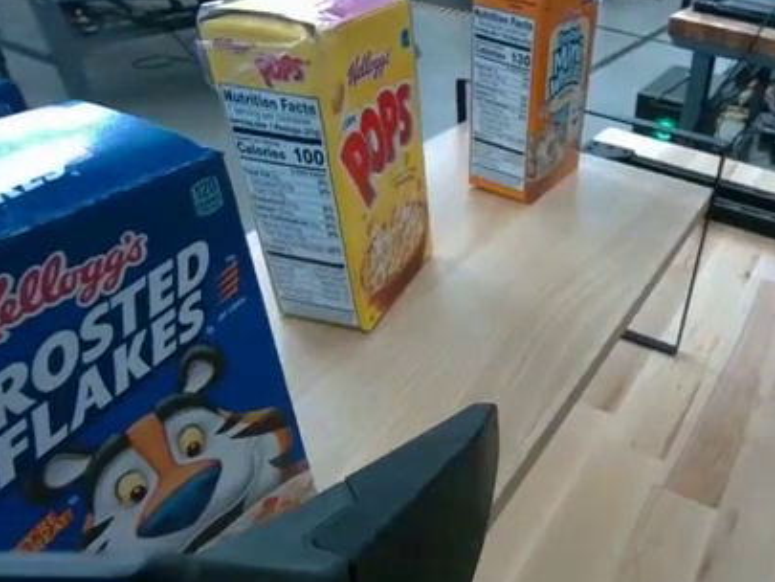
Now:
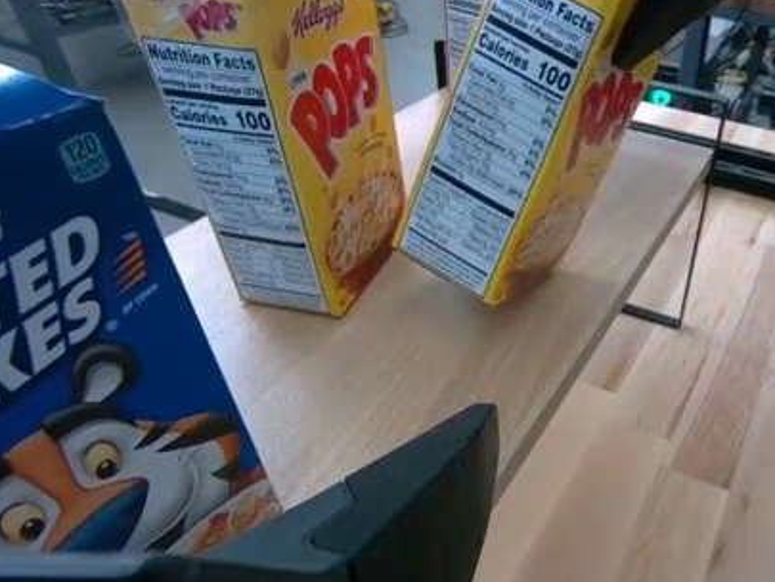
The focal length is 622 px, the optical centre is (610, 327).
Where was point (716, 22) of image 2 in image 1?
[720, 61]
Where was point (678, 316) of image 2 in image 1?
[675, 344]
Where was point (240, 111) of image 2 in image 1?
[298, 148]
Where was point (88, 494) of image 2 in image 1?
[179, 470]
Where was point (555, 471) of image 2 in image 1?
[554, 486]
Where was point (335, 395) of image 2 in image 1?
[364, 401]
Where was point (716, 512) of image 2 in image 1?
[705, 529]
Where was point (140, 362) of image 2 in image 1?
[227, 361]
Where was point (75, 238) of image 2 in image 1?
[193, 258]
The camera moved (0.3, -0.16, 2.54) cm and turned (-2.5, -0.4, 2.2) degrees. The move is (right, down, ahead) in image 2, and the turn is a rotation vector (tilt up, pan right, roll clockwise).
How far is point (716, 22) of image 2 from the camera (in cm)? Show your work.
In image 1: (720, 61)
Lens distortion: small
With the camera's turn undone = (720, 61) rotated by (2.5, 0.4, -2.2) degrees = (716, 24)
Disparity in y = 24 - 22 = 2 px, too small to triangulate
Depth ≈ 176.3 cm
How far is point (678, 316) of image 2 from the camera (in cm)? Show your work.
In image 1: (675, 344)
Lens distortion: small
With the camera's turn undone = (675, 344) rotated by (2.5, 0.4, -2.2) degrees = (679, 314)
Disparity in y = 314 - 316 = -2 px, too small to triangulate
Depth ≈ 49.5 cm
